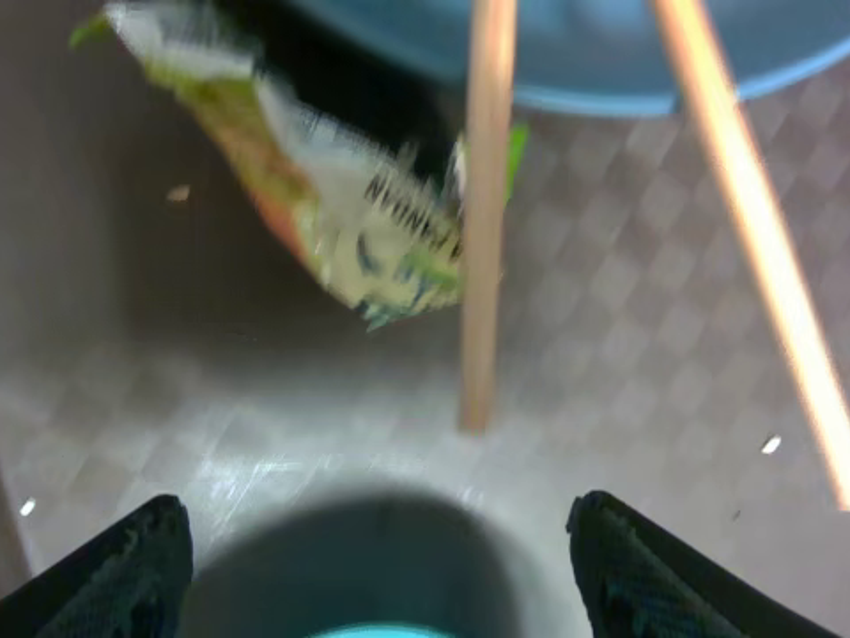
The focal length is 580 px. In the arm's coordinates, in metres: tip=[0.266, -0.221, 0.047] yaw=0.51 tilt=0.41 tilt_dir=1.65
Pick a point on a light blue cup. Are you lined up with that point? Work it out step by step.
Light blue cup: at (597, 36)
Going straight down, the gripper lands at: (335, 435)
Error right in the picture ≈ 0.063 m
Error up in the picture ≈ 0.100 m
Picture right, in the arm's axes = (cos(yaw), sin(yaw)) = (cos(0.51), sin(0.51)) = (0.873, 0.488)
Picture up, in the arm's axes = (-sin(yaw), cos(yaw)) = (-0.488, 0.873)
Move = error right × picture right + error up × picture up = 0.063 × (0.873, 0.488) + 0.100 × (-0.488, 0.873) = (0.006, 0.118) m
Goal = tip + move = (0.266, -0.221) + (0.006, 0.118) = (0.272, -0.103) m
Distance to move = √(0.006² + 0.118²) = 0.118 m
Lined up (within 0.02 m)? 0.118 ≥ 0.02, so no
